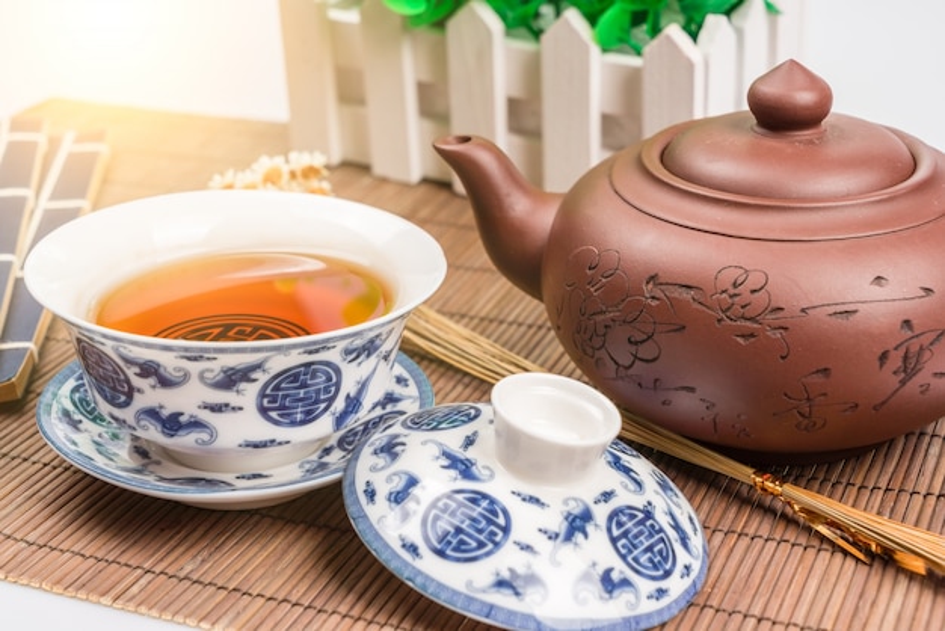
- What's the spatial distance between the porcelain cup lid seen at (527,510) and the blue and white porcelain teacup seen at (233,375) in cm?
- approximately 7.9 cm
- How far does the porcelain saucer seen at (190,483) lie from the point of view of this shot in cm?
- approximately 47.6 cm
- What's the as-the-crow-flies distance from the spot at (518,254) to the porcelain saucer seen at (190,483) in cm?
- approximately 11.5 cm
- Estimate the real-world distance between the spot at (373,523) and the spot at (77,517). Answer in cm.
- approximately 9.4 cm
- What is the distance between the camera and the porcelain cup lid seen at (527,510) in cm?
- approximately 44.4 cm
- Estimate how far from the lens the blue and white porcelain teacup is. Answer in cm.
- approximately 45.8 cm
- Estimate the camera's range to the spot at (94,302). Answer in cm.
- approximately 49.1 cm
